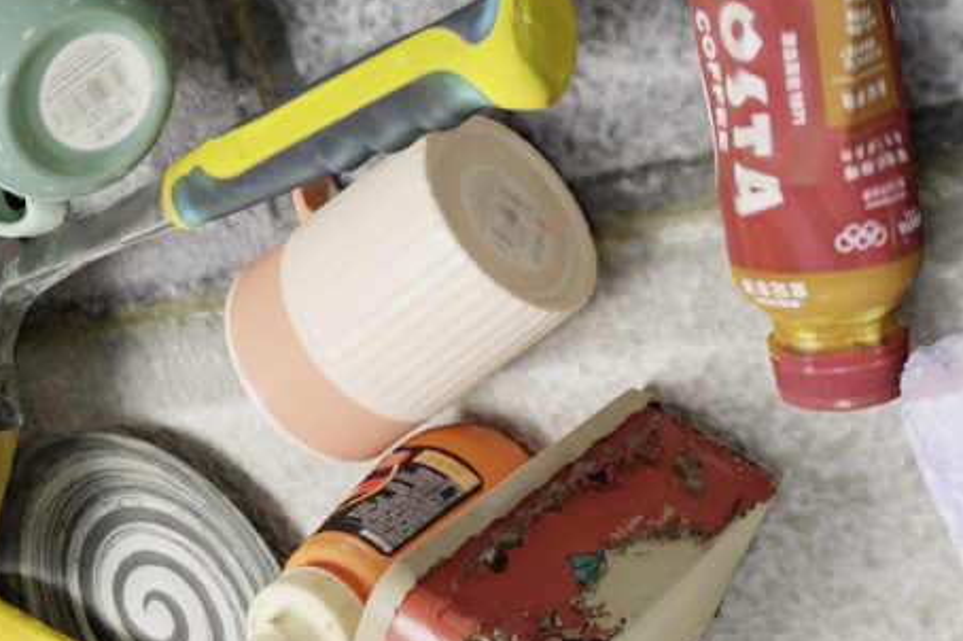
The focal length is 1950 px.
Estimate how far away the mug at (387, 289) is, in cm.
67.7
